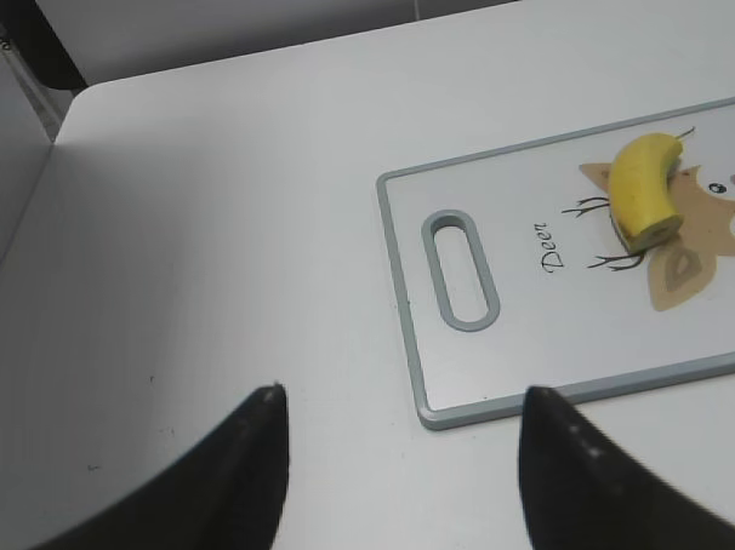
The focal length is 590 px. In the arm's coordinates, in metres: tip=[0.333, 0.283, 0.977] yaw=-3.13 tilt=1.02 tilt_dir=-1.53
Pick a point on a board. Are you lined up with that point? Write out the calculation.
Board: pixel (485, 351)
Going straight down, the gripper lands: below the picture
Error right in the picture ≈ 0.046 m
Error up in the picture ≈ 0.137 m
Picture right, in the arm's axes = (cos(yaw), sin(yaw)) = (cos(-3.13), sin(-3.13)) = (-1.000, -0.012)
Picture up, in the arm's axes = (-sin(yaw), cos(yaw)) = (0.012, -1.000)
Move = error right × picture right + error up × picture up = 0.046 × (-1.000, -0.012) + 0.137 × (0.012, -1.000) = (-0.044, -0.138) m
Target = tip + move = (0.333, 0.283) + (-0.044, -0.138) = (0.289, 0.145) m
Distance to move = √((-0.044)² + (-0.138)²) = 0.145 m
Lined up (within 0.02 m)? 0.145 ≥ 0.02, so no
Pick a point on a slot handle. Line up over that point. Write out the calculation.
Slot handle: pixel (460, 268)
Going straight down, the gripper lands: below the picture
Error right in the picture ≈ 0.034 m
Error up in the picture ≈ 0.207 m
Picture right, in the arm's axes = (cos(yaw), sin(yaw)) = (cos(-3.13), sin(-3.13)) = (-1.000, -0.012)
Picture up, in the arm's axes = (-sin(yaw), cos(yaw)) = (0.012, -1.000)
Move = error right × picture right + error up × picture up = 0.034 × (-1.000, -0.012) + 0.207 × (0.012, -1.000) = (-0.032, -0.207) m
Target = tip + move = (0.333, 0.283) + (-0.032, -0.207) = (0.301, 0.076) m
Distance to move = √((-0.032)² + (-0.207)²) = 0.209 m
Lined up to begin with (within 0.02 m)? 0.209 ≥ 0.02, so no
